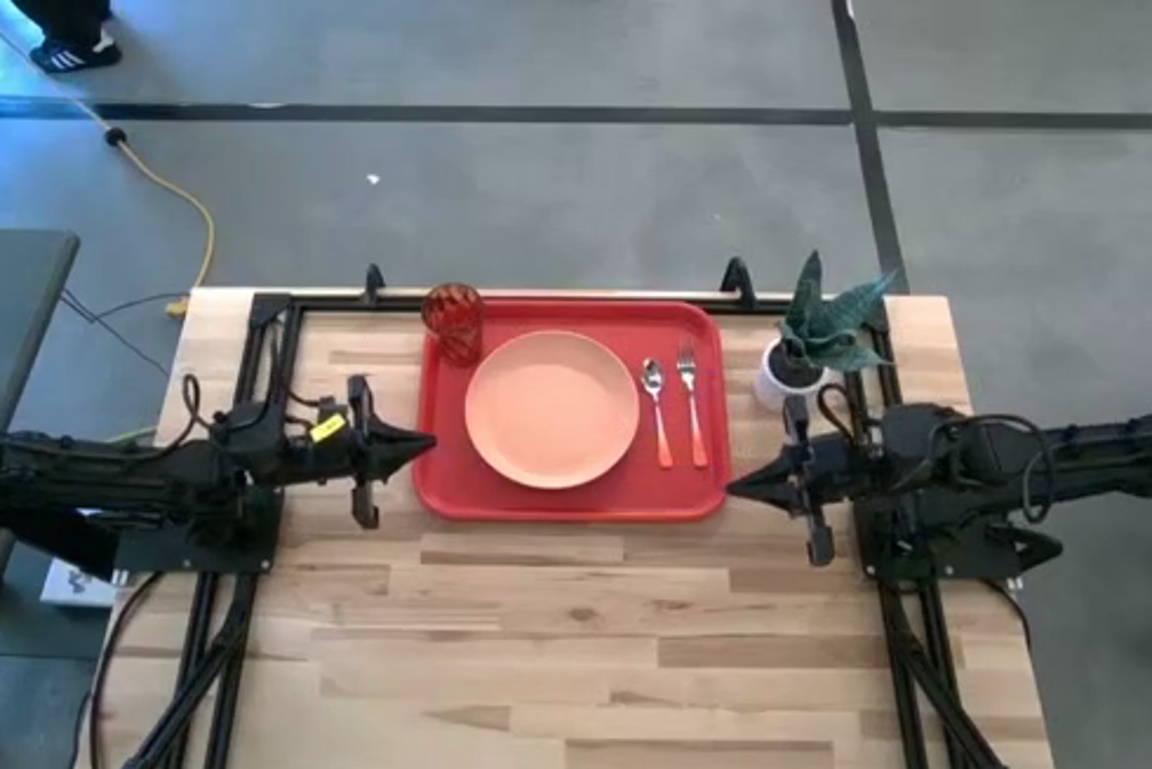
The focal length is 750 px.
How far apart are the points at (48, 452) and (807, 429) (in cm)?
79.3
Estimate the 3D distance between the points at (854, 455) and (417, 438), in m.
0.48
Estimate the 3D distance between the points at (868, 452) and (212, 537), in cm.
77.9
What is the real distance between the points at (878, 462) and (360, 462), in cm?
55.8
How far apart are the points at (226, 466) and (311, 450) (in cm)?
9.1
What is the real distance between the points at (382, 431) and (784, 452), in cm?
45.0
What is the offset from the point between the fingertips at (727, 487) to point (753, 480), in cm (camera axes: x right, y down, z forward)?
2.5, -0.8, -1.0
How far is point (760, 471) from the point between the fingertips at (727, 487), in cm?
4.0
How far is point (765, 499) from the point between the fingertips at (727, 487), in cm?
4.2
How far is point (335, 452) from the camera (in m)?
0.82
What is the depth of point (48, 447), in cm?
75.8
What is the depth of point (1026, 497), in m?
0.86
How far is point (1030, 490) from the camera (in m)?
0.86
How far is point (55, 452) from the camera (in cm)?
76.0
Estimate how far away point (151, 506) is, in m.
0.88
